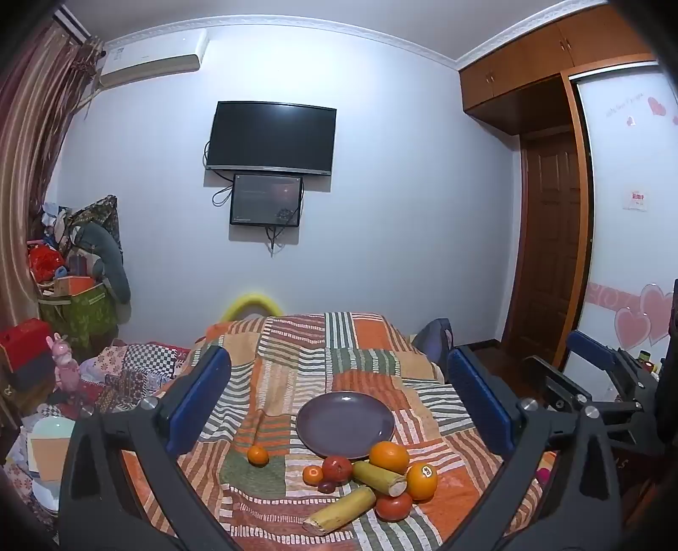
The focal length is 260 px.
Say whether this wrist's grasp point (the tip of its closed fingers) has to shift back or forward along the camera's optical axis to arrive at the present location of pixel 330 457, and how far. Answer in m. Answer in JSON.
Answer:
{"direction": "forward", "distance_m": 0.203}

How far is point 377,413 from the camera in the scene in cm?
48.2

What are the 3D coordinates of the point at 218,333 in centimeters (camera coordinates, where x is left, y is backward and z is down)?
(38.4, -74.5, 18.9)

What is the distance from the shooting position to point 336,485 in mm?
304

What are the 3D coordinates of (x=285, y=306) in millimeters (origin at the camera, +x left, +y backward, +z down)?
(329, -1552, 202)

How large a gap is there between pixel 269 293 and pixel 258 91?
49.67 inches

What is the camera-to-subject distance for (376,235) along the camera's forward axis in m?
1.61

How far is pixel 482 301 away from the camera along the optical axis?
1969mm

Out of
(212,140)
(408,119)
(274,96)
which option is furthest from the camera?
(408,119)

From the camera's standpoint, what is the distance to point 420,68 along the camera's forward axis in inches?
57.60

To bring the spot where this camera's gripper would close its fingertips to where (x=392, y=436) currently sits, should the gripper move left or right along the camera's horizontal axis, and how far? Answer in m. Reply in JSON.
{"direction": "right", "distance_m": 0.100}

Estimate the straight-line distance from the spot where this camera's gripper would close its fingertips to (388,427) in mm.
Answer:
415

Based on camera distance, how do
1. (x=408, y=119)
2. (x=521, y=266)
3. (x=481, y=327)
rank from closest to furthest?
(x=408, y=119), (x=521, y=266), (x=481, y=327)

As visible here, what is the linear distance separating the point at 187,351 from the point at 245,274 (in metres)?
0.67

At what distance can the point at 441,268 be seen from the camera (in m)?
1.79

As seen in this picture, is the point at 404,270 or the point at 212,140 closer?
the point at 212,140

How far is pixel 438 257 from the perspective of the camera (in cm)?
176.4

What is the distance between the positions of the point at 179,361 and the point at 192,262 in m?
0.73

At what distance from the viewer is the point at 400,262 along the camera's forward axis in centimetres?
169.2

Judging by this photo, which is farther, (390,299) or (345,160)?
(390,299)

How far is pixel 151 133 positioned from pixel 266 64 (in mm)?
847

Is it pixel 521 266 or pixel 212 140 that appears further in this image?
pixel 521 266

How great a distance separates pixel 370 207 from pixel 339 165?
0.33m

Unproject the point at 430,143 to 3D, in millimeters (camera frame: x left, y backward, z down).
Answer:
(-635, -1594, -917)

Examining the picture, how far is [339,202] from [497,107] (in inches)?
55.86

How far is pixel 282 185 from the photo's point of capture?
52.90 inches

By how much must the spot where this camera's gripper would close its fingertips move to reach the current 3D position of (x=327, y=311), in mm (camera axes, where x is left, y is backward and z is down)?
(77, -1491, 203)
